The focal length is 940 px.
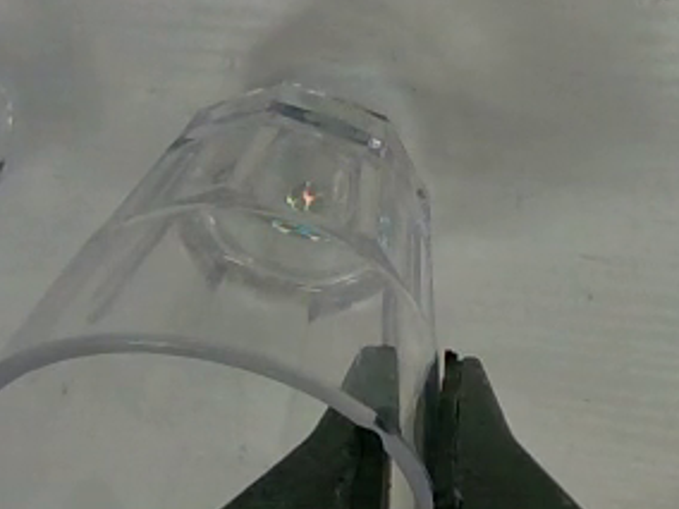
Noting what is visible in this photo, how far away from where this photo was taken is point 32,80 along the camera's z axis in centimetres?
19.6

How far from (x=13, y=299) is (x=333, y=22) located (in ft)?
0.362

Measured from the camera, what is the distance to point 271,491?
96 mm

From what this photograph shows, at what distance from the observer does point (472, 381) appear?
139 mm

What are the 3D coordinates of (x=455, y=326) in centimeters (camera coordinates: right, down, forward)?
(2.6, 1.6, 20.4)

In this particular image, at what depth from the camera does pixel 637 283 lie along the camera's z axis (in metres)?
0.186

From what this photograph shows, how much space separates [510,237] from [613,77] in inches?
1.58

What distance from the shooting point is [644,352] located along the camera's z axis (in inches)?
7.68

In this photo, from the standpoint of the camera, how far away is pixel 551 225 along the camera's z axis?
18.4cm

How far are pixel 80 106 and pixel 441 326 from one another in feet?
0.287

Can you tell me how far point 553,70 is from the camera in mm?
166

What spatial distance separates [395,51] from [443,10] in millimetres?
12

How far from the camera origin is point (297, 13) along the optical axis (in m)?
0.173

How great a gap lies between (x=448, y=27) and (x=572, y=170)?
1.44 inches

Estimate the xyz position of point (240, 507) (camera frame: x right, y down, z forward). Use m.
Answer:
(-0.009, 0.024, 0.092)

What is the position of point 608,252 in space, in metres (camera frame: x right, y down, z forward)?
(0.054, 0.000, 0.184)

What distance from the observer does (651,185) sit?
6.82 inches
